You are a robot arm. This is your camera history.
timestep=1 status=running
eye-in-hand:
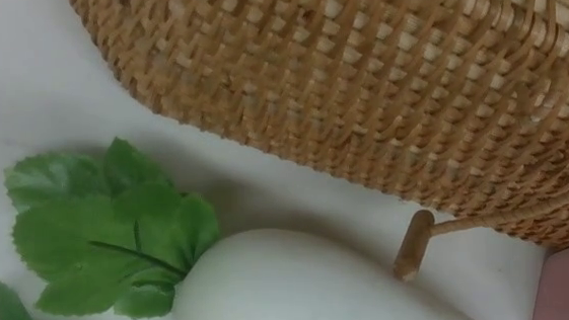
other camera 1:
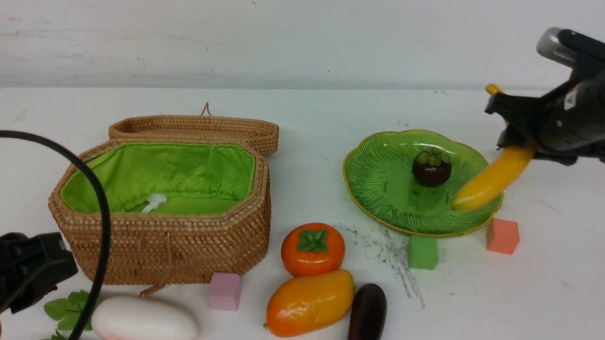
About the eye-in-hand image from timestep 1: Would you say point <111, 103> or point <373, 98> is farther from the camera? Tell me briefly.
Farther: point <111, 103>
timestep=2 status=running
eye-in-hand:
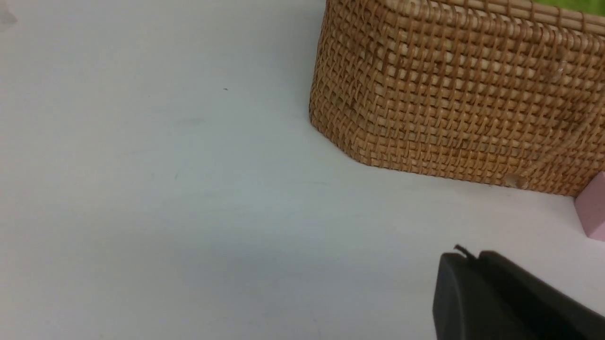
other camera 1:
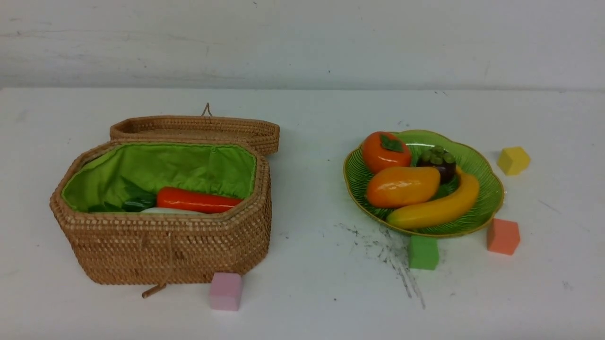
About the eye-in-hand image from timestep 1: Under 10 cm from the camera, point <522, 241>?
no
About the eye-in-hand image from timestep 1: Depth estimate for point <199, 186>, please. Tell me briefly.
Approximately 31.7 cm.
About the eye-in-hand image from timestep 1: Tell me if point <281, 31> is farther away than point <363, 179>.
no
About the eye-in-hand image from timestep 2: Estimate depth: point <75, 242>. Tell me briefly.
Somewhere near 23.5 cm.
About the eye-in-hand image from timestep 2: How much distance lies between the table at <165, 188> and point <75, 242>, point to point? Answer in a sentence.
I get 6.0 cm.
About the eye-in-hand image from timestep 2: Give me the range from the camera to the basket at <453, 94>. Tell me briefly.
26.8 cm from the camera.
